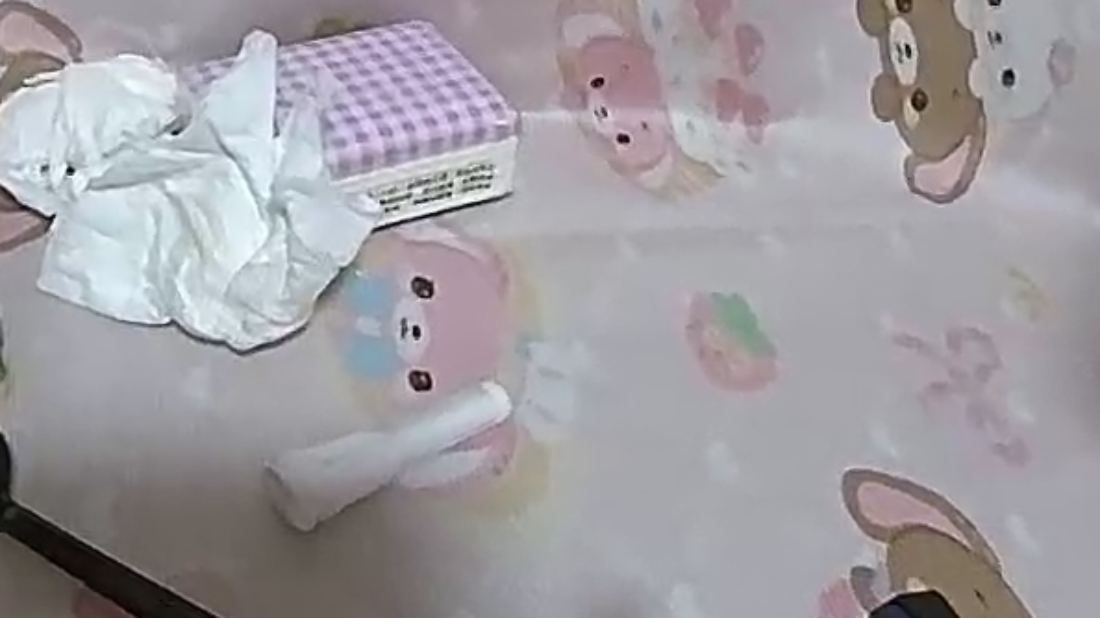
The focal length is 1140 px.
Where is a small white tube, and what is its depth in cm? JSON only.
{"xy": [397, 463], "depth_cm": 22.1}
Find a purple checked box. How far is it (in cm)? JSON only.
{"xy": [406, 117], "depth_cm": 26.8}
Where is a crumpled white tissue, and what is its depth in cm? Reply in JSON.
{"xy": [202, 210], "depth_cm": 23.8}
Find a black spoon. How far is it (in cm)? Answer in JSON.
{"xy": [54, 524], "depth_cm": 19.9}
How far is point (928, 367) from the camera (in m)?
0.256
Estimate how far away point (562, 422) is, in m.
0.236
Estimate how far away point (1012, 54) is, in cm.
30.0
